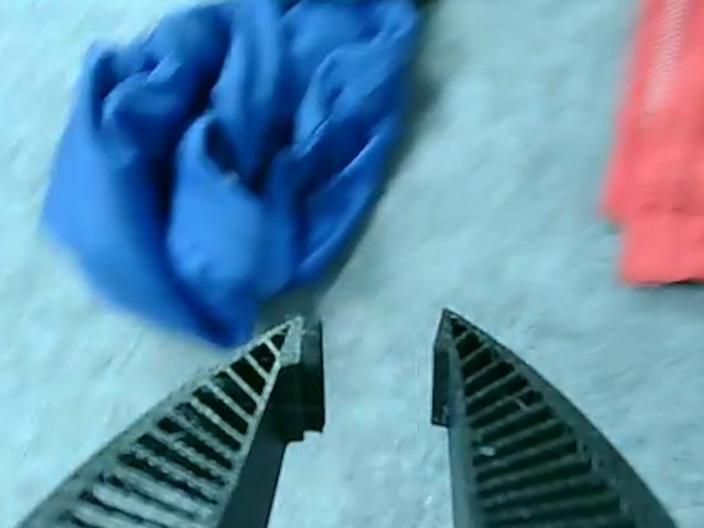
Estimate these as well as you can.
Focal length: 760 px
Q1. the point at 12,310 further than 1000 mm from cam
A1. No

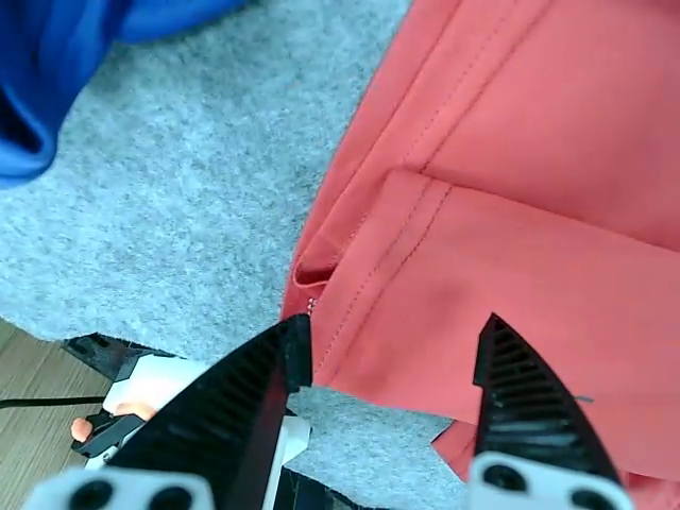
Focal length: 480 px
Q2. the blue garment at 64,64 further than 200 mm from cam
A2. No

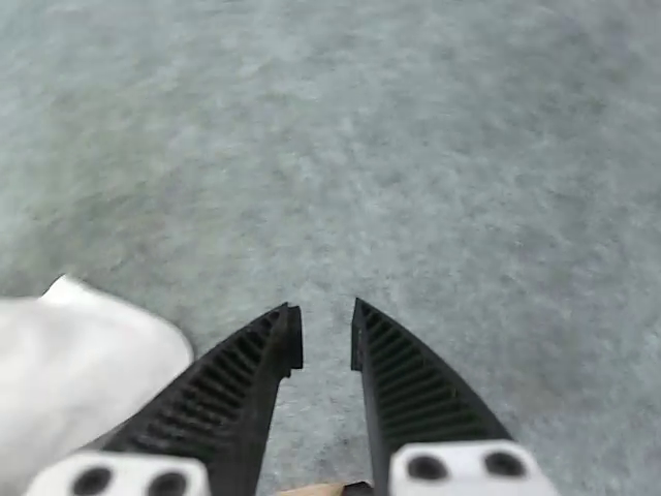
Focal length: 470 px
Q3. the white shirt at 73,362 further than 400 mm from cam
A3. No

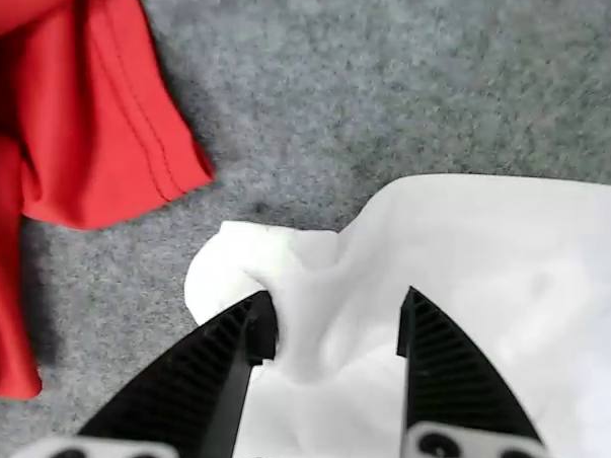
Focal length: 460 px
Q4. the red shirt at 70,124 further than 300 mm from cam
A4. No

